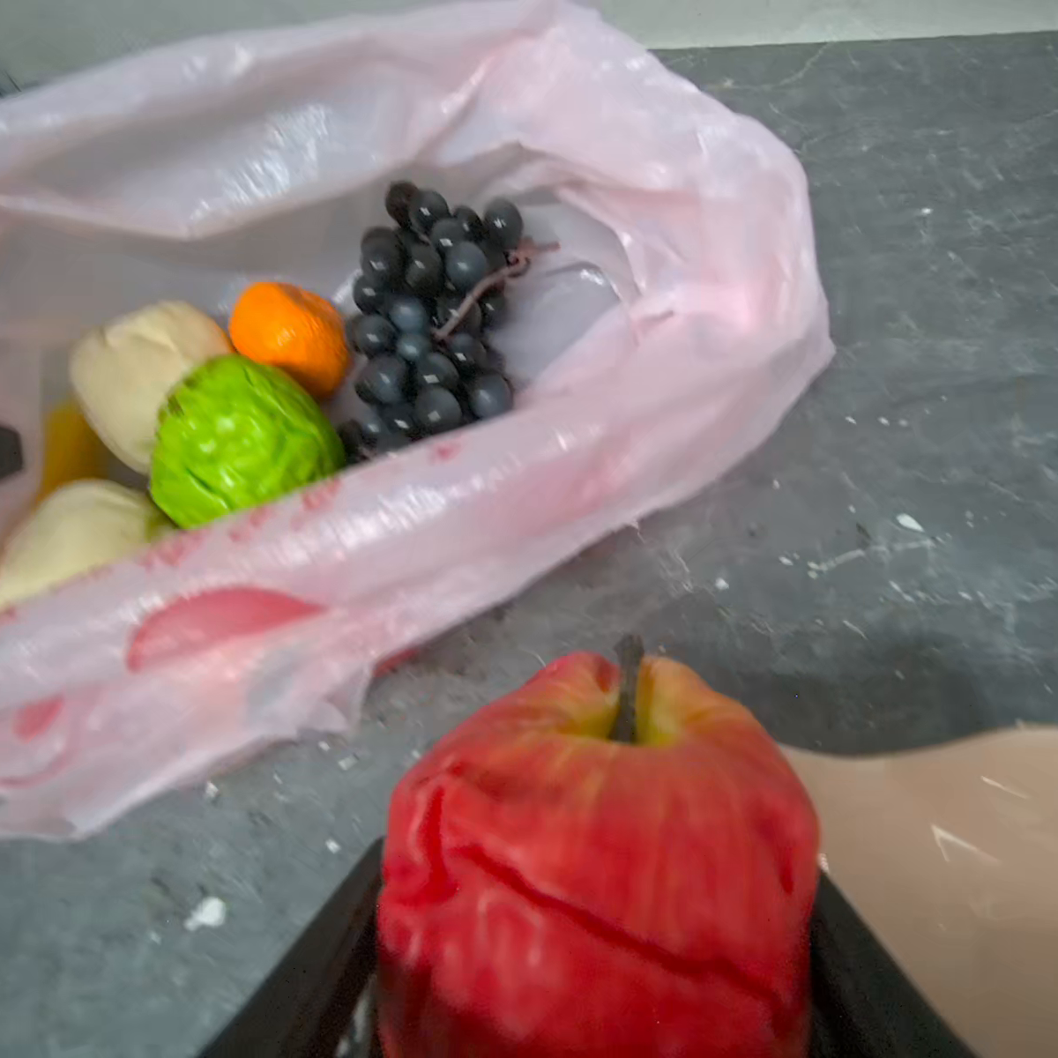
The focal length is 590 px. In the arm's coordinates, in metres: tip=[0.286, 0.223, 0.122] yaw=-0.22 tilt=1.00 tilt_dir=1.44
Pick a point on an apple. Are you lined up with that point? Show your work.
Apple: at (600, 825)
Spot straight below the gripper: (586, 868)
Offset right in the image ≈ 0.006 m
Offset up in the image ≈ 0.002 m
Image right, in the arm's axes = (cos(yaw), sin(yaw)) = (cos(-0.22), sin(-0.22)) = (0.976, -0.218)
Image up, in the arm's axes = (-sin(yaw), cos(yaw)) = (0.218, 0.976)
Move = offset right · image right + offset up · image up = 0.006 · (0.976, -0.218) + 0.002 · (0.218, 0.976) = (0.006, 0.001) m
Target = tip + move = (0.286, 0.223) + (0.006, 0.001) = (0.292, 0.224) m
Distance to move = √(0.006² + 0.001²) = 0.006 m
Lined up (within 0.02 m)? 0.006 < 0.02, so yes
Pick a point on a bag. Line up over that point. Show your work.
Bag: at (609, 183)
Spot straight below the gripper: (586, 868)
Offset right in the image ≈ 0.005 m
Offset up in the image ≈ 0.197 m
Image right, in the arm's axes = (cos(yaw), sin(yaw)) = (cos(-0.22), sin(-0.22)) = (0.976, -0.218)
Image up, in the arm's axes = (-sin(yaw), cos(yaw)) = (0.218, 0.976)
Move = offset right · image right + offset up · image up = 0.005 · (0.976, -0.218) + 0.197 · (0.218, 0.976) = (0.048, 0.191) m
Target = tip + move = (0.286, 0.223) + (0.048, 0.191) = (0.334, 0.414) m
Distance to move = √(0.048² + 0.191²) = 0.197 m
Lined up to begin with (within 0.02 m)? 0.197 ≥ 0.02, so no
